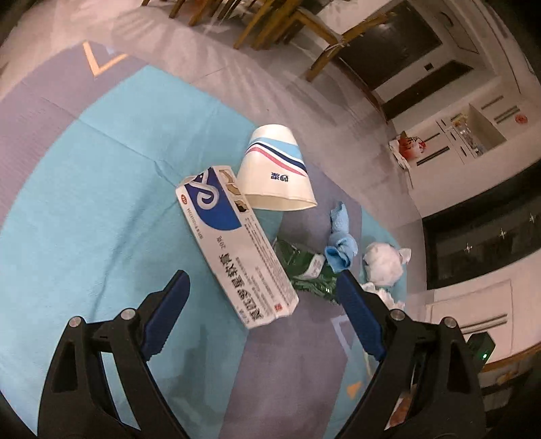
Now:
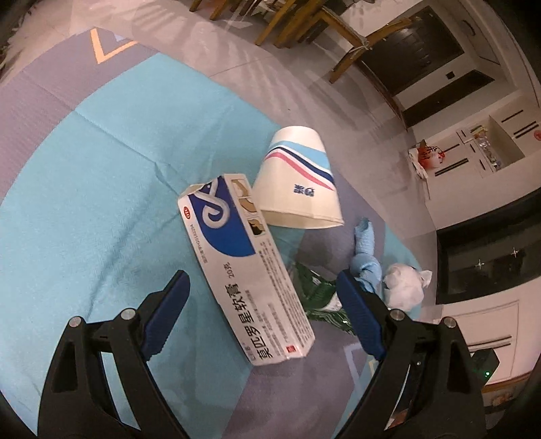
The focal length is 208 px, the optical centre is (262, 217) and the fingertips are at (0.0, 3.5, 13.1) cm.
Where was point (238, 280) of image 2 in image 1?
[229, 250]
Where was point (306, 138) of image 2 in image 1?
[280, 134]
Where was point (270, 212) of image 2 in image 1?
[252, 196]
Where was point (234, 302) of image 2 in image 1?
[227, 269]
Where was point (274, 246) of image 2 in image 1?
[257, 222]
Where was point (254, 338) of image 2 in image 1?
[246, 301]
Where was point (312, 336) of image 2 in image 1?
[296, 297]
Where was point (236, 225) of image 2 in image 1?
[225, 205]
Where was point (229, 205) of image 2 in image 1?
[218, 189]
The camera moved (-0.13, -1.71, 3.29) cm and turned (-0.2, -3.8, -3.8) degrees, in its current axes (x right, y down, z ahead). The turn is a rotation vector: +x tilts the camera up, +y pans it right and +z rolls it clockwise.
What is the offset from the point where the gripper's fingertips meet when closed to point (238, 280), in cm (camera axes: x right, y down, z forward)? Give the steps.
In image 1: (229, 250)
Lens distortion: small
With the camera's turn undone = (229, 250) rotated by (0.2, 3.8, 3.8) degrees = (241, 247)
Disparity in y = 247 - 280 = -33 px
Pixels from centre = 247 - 217 = 30 px
Depth = (focal length * move down - pixels from centre * move ahead) / disparity = (208 * (-1.71) - 30 * 3.29) / (-33) = (-355.68 - 98.7) / (-33) = -454.38 / (-33) = 13.8 cm
Right of the camera ~ -1.7 cm
Down from the camera ~ 4.4 cm
From the fingertips = (right, down, depth) - fingertips = (-1.7, 4.4, 13.8) - (0.0, 3.5, 13.1) = (-1.7, 0.9, 0.7) cm
Between the fingers? maybe
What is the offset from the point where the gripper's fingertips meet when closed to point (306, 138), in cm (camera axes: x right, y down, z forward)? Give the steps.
In image 1: (280, 134)
Lens distortion: small
With the camera's turn undone = (280, 134) rotated by (0.2, 3.8, 3.8) degrees = (300, 134)
Disparity in x = 300 - 306 = -6 px, too small to triangulate
Depth by eye ~ 17.8 cm
Right of the camera ~ 4.1 cm
Down from the camera ~ -7.2 cm
From the fingertips = (right, down, depth) - fingertips = (4.1, -7.2, 17.8) - (0.0, 3.5, 13.1) = (4.1, -10.7, 4.7) cm
Between the fingers? no
